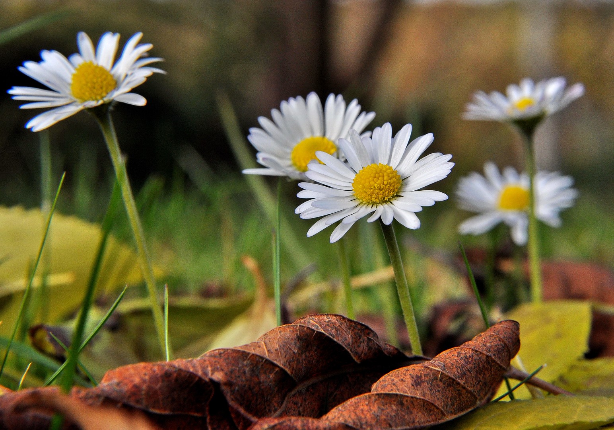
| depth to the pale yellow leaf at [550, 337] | 14.6 centimeters. |
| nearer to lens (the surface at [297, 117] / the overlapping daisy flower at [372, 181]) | The overlapping daisy flower at [372, 181]. |
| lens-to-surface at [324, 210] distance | 11.2 centimeters. |
